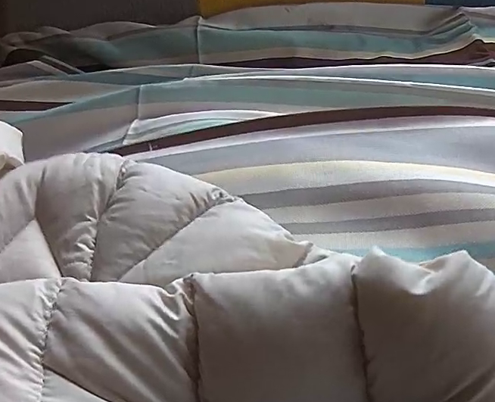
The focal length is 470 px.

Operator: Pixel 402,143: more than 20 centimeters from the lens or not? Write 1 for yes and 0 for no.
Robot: 1
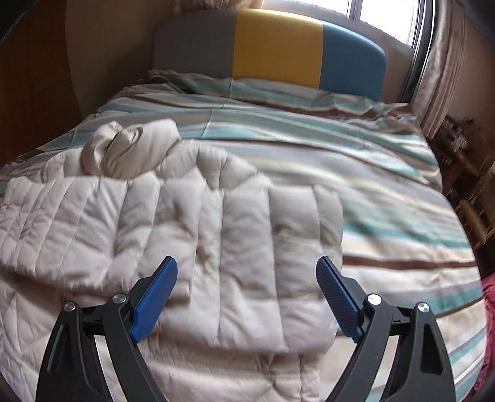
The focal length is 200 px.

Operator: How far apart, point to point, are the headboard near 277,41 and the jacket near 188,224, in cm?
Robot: Roughly 83.4 centimeters in a straight line.
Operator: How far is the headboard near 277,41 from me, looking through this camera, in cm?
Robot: It's roughly 61.5 centimeters from the lens.
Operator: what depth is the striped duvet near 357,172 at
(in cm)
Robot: Around 30.1 centimeters.
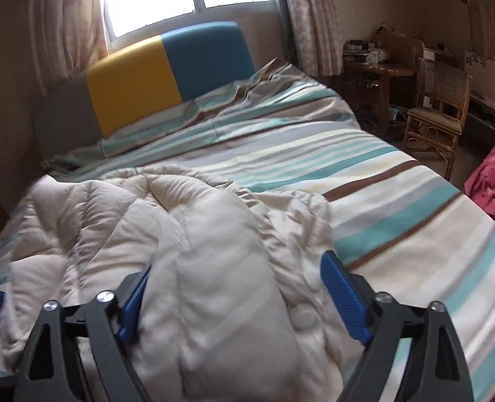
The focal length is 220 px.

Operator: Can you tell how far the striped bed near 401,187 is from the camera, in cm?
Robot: 22.2 centimeters, roughly.
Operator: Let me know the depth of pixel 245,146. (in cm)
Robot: Maybe 36.4 centimeters.
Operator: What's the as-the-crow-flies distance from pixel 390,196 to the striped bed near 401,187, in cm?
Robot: My estimate is 2.9 centimeters.
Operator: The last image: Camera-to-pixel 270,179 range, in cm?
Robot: Depth: 27.9 centimeters.
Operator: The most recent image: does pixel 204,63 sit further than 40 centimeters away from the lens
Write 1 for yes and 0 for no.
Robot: 1
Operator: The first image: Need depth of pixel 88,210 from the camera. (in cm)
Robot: Somewhere near 16.9 centimeters.
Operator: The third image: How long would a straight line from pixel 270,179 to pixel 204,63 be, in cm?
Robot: Looks like 81.6 centimeters.
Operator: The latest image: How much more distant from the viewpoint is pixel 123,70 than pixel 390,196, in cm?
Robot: Roughly 47.6 centimeters farther from the camera.
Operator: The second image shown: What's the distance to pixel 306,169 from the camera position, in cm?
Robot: Pixel 306,169 sits about 29.2 centimeters away.
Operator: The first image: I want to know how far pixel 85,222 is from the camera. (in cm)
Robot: 16.5 centimeters from the camera.
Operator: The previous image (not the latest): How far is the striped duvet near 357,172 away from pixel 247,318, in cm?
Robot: roughly 29.1 centimeters
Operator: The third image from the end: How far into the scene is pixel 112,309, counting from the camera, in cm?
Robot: Pixel 112,309 sits about 11.8 centimeters away.
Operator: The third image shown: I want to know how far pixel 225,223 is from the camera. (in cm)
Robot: I'd estimate 10.6 centimeters.
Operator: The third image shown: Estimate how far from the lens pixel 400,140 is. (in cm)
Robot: That's 115.3 centimeters.
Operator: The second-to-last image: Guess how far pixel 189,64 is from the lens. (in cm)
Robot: Roughly 66.7 centimeters from the viewpoint.
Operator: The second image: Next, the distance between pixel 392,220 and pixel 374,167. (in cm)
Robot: Approximately 12.5 centimeters.
